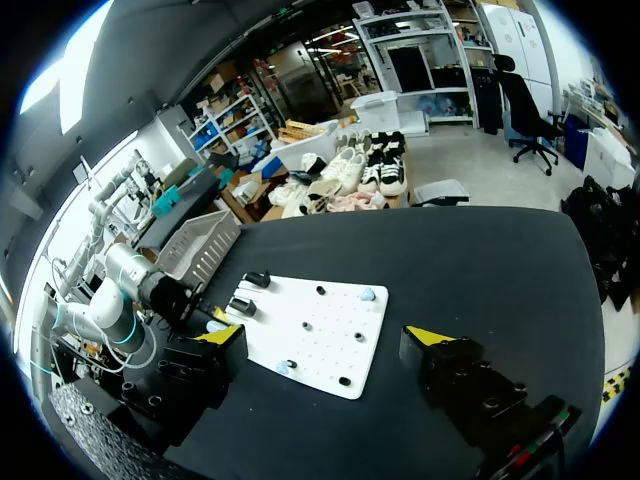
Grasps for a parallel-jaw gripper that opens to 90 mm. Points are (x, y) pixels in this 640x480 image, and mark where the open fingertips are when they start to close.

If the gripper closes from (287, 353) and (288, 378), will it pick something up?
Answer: Yes

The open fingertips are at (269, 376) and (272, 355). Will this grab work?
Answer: No

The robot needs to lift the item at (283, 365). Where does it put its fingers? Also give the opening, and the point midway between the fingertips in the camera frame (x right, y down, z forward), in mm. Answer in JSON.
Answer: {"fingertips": [[286, 354], [289, 376]], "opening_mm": 34, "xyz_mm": [-50, 157, 256]}

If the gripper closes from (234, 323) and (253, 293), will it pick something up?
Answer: Yes

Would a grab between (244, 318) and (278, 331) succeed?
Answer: No

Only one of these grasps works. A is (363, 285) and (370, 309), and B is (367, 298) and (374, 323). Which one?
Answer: A

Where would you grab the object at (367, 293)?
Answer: [[361, 283], [375, 311]]

